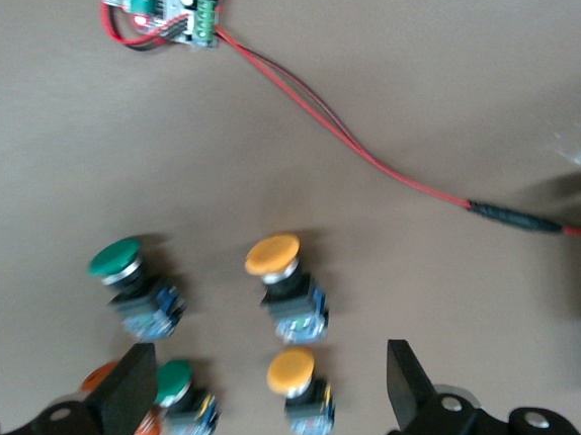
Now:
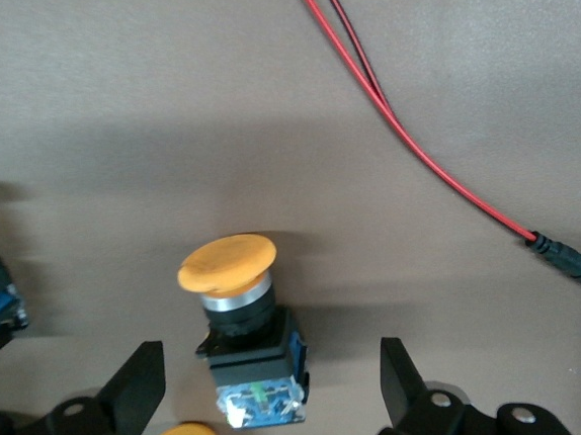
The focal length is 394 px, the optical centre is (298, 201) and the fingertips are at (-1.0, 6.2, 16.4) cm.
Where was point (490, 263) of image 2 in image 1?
[448, 224]
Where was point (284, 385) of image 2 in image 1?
[312, 319]
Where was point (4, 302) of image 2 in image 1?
[171, 299]
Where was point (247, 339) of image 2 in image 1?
[287, 295]
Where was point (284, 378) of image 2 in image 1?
[311, 315]
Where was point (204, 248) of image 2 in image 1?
[257, 247]
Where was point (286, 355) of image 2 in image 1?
[312, 302]
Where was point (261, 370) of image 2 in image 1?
[298, 311]
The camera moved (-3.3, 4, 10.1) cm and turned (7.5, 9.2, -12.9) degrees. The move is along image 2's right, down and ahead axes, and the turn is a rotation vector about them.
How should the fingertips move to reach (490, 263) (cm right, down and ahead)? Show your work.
In image 1: (448, 224)
Lens distortion: small
Without the rotation = (448, 224) rotated by (-7.5, -9.2, 12.9) degrees = (368, 299)
Shift in x = 368 − 490 = -122 px
Pixels from centre = 368 − 298 = 70 px
Depth = (focal length × move right − pixels from centre × move ahead) / shift = (394 × (-3.3) − 70 × 10.1) / (-122) = (-1300.2 − 707) / (-122) = -2007.2 / (-122) = 16.5 cm
Right of the camera = (x − centre x) × depth / focal length = (490 − 298) × 16.5 / 394 = 8.0 cm
Down from the camera = (y − centre y) × depth / focal length = (263 − 201) × 16.5 / 394 = 2.6 cm
Offset = (right, down, depth) − fingertips = (8.0, 2.6, 16.5) − (-1.0, 6.2, 16.4) = (9.0, -3.6, 0.1) cm
If I closed now, would that point be between the fingertips? no
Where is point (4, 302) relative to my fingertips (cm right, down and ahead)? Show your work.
In image 1: (171, 299)
Lens distortion: small
Without the rotation = (171, 299) rotated by (-7.5, -9.2, 12.9) degrees = (63, 323)
Shift in x = 63 − 4 = 59 px
Pixels from centre = 63 − 298 = -235 px
Depth = (focal length × move right − pixels from centre × move ahead) / shift = (394 × (-3.3) − (-235) × 10.1) / 59 = (-1300.2 − (-2373.5)) / 59 = 1073.3 / 59 = 18.2 cm
Right of the camera ≈ -13.8 cm
Down from the camera ≈ 4.7 cm
Offset = (right, down, depth) − fingertips = (-13.8, 4.7, 18.2) − (-1.0, 6.2, 16.4) = (-12.8, -1.5, 1.8) cm
If I closed now, would that point be between the fingertips? no
